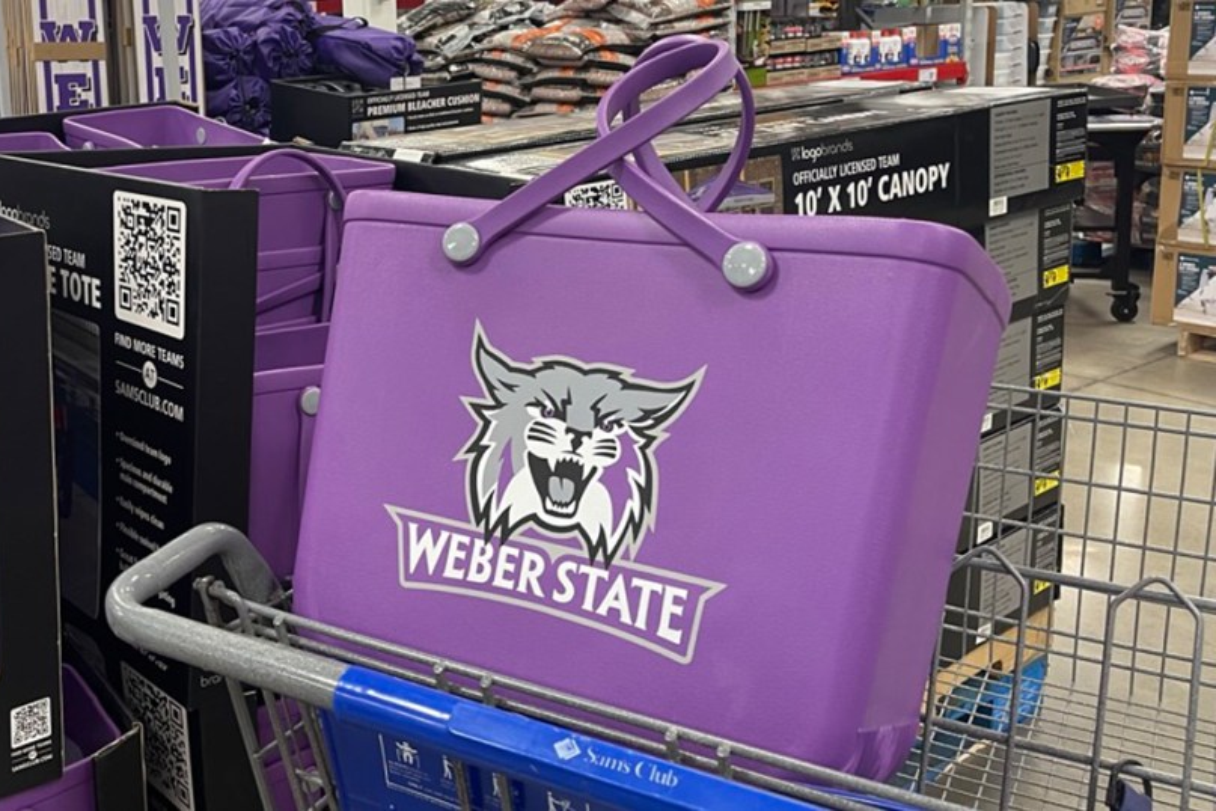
For this image, determine the depth of the purple tote bag seen at (653, 445). Roughly 1.42m.
How far into the scene is the tote bag handle seen at (633, 175), counting from the camera? It's about 1.43m away.
Is pixel (366, 353) out past 3.6m from the camera? Return a boolean. False
Which of pixel (672, 543) and the qr code seen at (149, 263) is at the front, depth-wise? Pixel (672, 543) is closer to the camera.
0.8m — is pixel (862, 241) closer than that to the camera? Return a boolean. False
